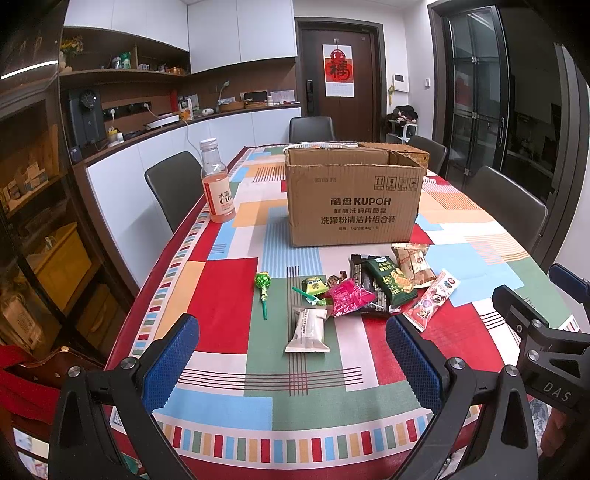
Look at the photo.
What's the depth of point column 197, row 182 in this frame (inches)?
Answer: 38.7 in
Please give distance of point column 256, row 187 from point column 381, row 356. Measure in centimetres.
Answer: 58.5 cm
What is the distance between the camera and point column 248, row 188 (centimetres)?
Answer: 66.9 cm
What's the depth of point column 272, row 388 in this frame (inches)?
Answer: 8.4 in
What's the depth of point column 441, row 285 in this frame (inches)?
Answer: 11.3 in
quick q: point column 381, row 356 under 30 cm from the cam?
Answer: yes
